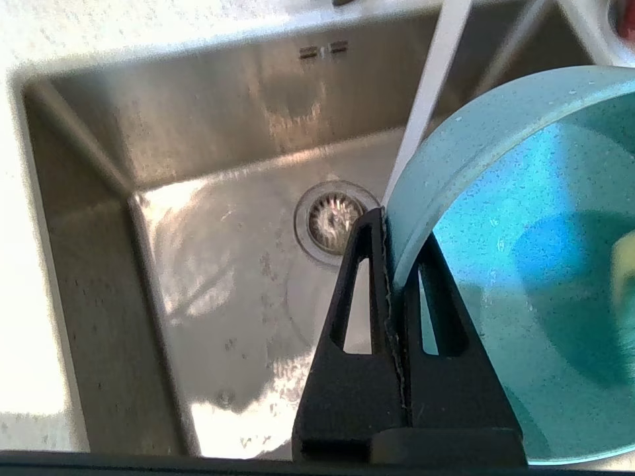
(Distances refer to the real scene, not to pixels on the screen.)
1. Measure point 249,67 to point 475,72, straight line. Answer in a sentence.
The distance from point 249,67 to point 475,72 is 27.8 cm.
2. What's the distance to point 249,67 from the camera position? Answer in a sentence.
From the lens, point 249,67 is about 39.3 cm away.
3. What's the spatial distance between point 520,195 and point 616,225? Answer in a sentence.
As the crow flies, point 520,195 to point 616,225 is 3.6 cm.
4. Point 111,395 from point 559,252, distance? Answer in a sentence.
As the crow flies, point 111,395 to point 559,252 is 29.7 cm.
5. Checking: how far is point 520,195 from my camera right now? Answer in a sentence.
The camera sees point 520,195 at a depth of 15.1 cm.
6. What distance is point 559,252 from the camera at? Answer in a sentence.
Measured from the camera, point 559,252 is 15.7 cm away.
